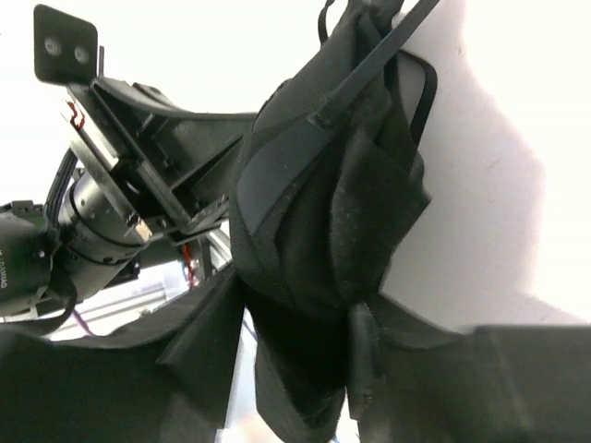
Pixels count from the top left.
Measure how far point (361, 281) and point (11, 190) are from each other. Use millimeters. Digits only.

730

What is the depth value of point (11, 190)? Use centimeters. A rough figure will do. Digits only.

62

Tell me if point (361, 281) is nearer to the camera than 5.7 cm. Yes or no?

No.

